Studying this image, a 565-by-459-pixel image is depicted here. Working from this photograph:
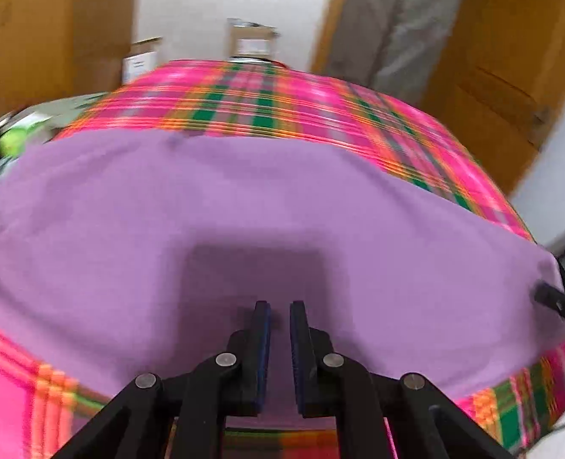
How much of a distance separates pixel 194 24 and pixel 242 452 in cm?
146.2

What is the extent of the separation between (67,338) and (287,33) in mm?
1378

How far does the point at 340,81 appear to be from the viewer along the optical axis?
0.58 m

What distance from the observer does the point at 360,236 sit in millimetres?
170

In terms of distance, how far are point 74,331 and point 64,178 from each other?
0.11 meters

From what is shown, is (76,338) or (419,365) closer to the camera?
(76,338)

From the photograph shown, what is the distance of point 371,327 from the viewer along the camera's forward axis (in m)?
0.13

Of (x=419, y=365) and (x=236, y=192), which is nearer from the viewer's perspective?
(x=419, y=365)

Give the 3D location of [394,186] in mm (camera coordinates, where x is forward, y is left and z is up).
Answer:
(208, -96, 38)

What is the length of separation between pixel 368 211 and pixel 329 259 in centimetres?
5.5

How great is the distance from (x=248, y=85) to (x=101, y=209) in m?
0.37

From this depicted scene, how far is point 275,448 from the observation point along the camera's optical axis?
0.09m

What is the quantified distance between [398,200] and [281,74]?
458 mm

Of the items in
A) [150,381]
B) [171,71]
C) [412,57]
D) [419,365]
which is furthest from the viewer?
[412,57]

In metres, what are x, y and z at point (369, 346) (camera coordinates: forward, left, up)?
(0.126, -0.047, -0.063)

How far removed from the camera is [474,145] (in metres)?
0.96

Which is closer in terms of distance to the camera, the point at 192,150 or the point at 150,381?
the point at 150,381

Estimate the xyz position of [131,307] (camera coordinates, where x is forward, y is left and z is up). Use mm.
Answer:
(113, 77, -39)

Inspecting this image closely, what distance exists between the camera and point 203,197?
6.29 inches

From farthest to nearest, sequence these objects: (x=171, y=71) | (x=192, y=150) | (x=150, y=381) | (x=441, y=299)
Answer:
(x=171, y=71)
(x=192, y=150)
(x=441, y=299)
(x=150, y=381)

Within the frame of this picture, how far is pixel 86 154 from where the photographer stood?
0.507ft

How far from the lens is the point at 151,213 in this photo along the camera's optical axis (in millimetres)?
146

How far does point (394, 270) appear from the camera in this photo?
6.33 inches
